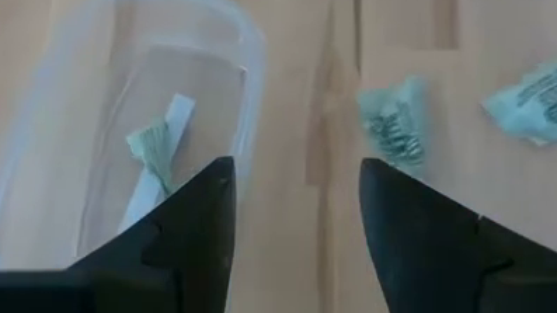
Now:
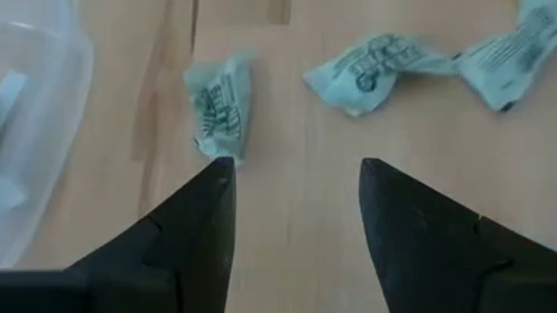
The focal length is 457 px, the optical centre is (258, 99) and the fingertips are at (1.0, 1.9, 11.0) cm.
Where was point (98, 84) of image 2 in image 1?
[267, 109]
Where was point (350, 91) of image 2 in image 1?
[537, 121]
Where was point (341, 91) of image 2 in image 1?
[527, 121]
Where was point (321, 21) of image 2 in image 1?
[495, 45]
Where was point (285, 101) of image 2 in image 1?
[461, 129]
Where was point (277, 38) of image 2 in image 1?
[448, 63]
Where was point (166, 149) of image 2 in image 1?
[340, 176]
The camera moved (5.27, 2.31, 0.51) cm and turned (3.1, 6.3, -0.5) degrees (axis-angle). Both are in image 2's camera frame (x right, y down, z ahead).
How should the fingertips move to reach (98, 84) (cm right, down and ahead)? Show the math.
Match in image 1: (267, 109)
Lens distortion: small
Without the rotation = (267, 109) rotated by (-3.1, -6.3, 0.5) degrees = (216, 134)
Parallax in x = 216 - 98 = 118 px
Pixels from centre = 216 - 258 = -42 px
Depth = (focal length * move right - pixels from centre * move ahead) / parallax = (457 * 5.27 - (-42) * 0.51) / 118 = (2408.39 - (-21.42)) / 118 = 2429.81 / 118 = 20.6 cm
Right of the camera = (x - centre x) * depth / focal length = (98 - 258) * 20.6 / 457 = -7.2 cm
Down from the camera = (y - centre y) * depth / focal length = (84 - 99) * 20.6 / 457 = -0.7 cm
Offset = (right, down, depth) - fingertips = (-7.2, -0.7, 20.6) - (1.0, 1.9, 11.0) = (-8.2, -2.6, 9.6) cm
Would closing now pinch that exact spot? no
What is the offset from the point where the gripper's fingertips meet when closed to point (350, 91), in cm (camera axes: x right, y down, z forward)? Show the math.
Match in image 1: (537, 121)
Lens distortion: small
Without the rotation = (537, 121) rotated by (-3.1, -6.3, 0.5) degrees = (473, 146)
Parallax in x = 473 - 350 = 123 px
Pixels from centre = 473 - 258 = 215 px
Depth = (focal length * move right - pixels from centre * move ahead) / parallax = (457 * 5.27 - 215 * 0.51) / 123 = (2408.39 - 109.65) / 123 = 2298.74 / 123 = 18.7 cm
Right of the camera = (x - centre x) * depth / focal length = (350 - 258) * 18.7 / 457 = 3.8 cm
Down from the camera = (y - centre y) * depth / focal length = (91 - 99) * 18.7 / 457 = -0.3 cm
Offset = (right, down, depth) - fingertips = (3.8, -0.3, 18.7) - (1.0, 1.9, 11.0) = (2.8, -2.2, 7.7) cm
Would closing now pinch that exact spot? no
